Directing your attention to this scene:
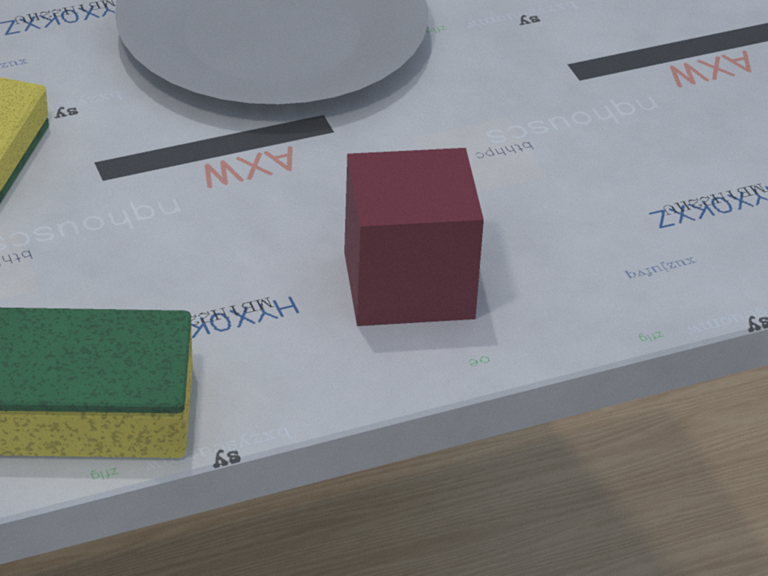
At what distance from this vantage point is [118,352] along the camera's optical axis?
1.011 metres

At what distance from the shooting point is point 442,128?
1206mm

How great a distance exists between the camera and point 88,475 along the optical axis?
100.1 centimetres

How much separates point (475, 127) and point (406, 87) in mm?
52

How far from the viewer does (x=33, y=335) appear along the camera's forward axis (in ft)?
3.338

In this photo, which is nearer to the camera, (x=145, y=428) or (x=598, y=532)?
(x=145, y=428)

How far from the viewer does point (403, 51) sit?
123.1 centimetres

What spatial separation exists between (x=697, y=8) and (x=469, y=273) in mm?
318

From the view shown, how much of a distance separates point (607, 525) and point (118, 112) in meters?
0.915

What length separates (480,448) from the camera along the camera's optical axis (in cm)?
206.0

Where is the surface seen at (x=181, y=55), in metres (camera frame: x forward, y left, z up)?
(1.234, 0.114, 0.131)

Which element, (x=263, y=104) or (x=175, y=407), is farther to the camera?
(x=263, y=104)

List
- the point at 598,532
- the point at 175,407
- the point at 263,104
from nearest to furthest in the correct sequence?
the point at 175,407 → the point at 263,104 → the point at 598,532

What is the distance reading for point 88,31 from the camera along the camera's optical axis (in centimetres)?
126.4

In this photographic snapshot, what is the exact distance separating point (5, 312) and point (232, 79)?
0.251 metres

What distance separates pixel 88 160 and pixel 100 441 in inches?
8.80

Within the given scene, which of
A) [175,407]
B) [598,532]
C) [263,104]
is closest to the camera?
[175,407]

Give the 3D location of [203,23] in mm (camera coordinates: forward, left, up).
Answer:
(1267, 104, 153)

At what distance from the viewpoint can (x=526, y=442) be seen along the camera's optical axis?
2068mm

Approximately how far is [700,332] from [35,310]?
327mm

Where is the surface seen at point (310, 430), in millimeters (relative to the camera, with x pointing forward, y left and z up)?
(1028, 34, -67)

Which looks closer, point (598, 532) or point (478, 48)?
point (478, 48)

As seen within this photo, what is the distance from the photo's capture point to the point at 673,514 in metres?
2.006
